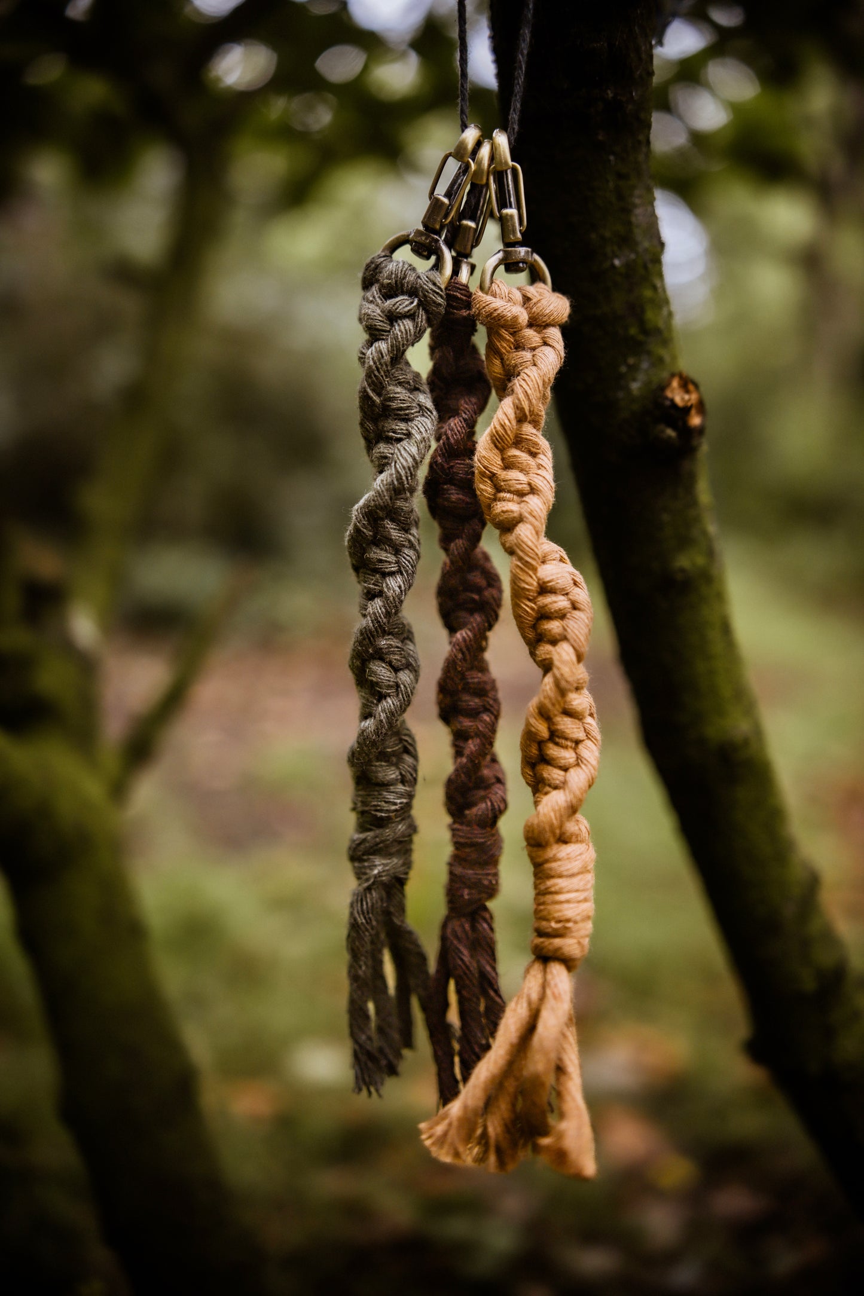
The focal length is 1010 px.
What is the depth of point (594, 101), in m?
0.25
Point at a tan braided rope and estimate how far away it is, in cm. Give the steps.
Location: (549, 767)
Edge pixels: (536, 288), (549, 1162)
Size in pixels = √((549 - 536)² + (1162 - 288)²) = 874 px
Actual size ≈ 19.4 cm
Distance from the camera = focal length × actual size / size in pixels = 1010 × 19.4 / 874 = 22.4 cm
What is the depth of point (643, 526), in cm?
29.0
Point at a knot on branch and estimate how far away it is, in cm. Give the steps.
Location: (678, 418)
Edge pixels: (672, 457), (684, 373)
Size in pixels = √((684 - 672)² + (457 - 373)²) = 85 px
Actual size ≈ 2.3 cm
Distance from the camera = focal length × actual size / size in pixels = 1010 × 2.3 / 85 = 27.3 cm
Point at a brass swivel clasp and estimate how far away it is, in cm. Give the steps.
Location: (509, 218)
Edge pixels: (499, 130), (516, 272)
Size in pixels = √((516 - 499)² + (272 - 130)²) = 143 px
Actual size ≈ 3.5 cm
Distance from the camera = focal length × actual size / size in pixels = 1010 × 3.5 / 143 = 24.7 cm
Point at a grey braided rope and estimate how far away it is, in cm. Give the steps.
Location: (385, 661)
Edge pixels: (378, 1089), (391, 259)
Size in pixels = √((391 - 378)² + (1089 - 259)²) = 830 px
Actual size ≈ 19.9 cm
Distance from the camera = focal length × actual size / size in pixels = 1010 × 19.9 / 830 = 24.2 cm
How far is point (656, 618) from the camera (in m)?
0.30
